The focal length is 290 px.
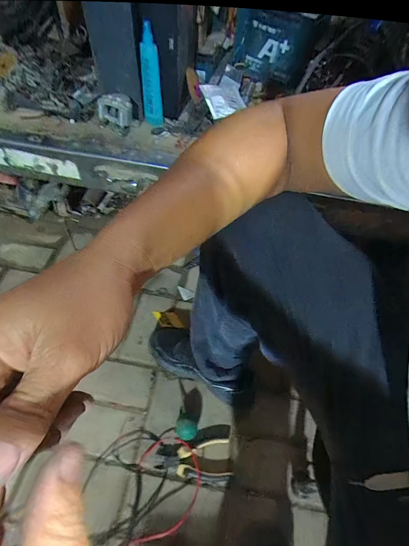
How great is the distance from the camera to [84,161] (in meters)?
0.669

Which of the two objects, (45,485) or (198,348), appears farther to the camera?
(198,348)

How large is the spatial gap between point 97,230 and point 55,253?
140 millimetres

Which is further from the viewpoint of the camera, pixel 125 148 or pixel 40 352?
pixel 125 148

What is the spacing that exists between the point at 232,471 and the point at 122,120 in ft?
2.648

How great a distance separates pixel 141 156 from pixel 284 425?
0.675 m

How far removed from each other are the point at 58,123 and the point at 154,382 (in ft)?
2.186

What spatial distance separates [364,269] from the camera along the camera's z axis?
0.338 metres

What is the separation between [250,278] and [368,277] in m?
0.136

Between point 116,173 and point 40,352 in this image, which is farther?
point 116,173

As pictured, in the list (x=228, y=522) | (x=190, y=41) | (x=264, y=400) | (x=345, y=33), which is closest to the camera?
(x=228, y=522)

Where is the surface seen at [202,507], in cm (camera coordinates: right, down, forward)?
(-0.3, 43.7, 54.1)

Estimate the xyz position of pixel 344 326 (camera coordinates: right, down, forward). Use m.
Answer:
(0.152, 0.058, 0.316)

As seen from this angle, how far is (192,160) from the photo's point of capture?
23.1 cm

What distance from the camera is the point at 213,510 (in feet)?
1.766

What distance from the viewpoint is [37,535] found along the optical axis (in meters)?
0.102

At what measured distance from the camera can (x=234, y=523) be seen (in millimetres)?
527

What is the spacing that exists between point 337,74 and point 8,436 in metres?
1.146

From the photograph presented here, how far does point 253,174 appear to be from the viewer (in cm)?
24.4

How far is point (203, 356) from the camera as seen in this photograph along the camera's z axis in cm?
56.9

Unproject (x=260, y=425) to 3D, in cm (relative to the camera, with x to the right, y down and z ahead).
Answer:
(12.2, 33.2, 63.3)

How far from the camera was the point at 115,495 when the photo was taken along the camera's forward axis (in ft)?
1.800

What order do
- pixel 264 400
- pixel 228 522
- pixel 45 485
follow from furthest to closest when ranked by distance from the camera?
pixel 264 400 > pixel 228 522 > pixel 45 485
